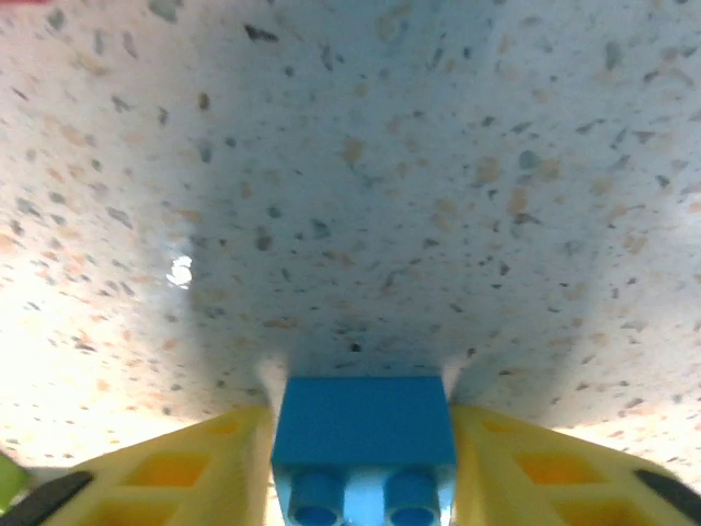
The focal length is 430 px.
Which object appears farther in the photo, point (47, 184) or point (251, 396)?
point (251, 396)

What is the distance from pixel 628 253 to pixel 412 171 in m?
0.038

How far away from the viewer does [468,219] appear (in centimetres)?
6.7

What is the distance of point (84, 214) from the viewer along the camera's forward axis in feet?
0.227

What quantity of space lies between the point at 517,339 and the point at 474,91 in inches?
1.79

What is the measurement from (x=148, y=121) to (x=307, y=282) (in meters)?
0.035

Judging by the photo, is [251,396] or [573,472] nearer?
[573,472]

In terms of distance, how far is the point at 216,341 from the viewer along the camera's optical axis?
0.271 ft

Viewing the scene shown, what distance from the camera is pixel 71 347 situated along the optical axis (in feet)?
0.279

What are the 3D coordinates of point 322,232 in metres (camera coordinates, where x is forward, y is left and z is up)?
(0.069, 0.005, 0.006)

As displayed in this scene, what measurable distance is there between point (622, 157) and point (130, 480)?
8.6 cm

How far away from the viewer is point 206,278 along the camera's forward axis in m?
0.075

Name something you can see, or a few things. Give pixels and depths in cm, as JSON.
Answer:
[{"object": "light blue brick", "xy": [364, 438], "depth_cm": 7.4}]

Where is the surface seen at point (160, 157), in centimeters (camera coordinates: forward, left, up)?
(6.4, 2.9, 1.6)

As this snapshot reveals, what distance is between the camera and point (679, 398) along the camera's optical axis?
0.283 feet

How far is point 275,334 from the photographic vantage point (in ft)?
0.266

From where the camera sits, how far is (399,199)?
0.066 metres
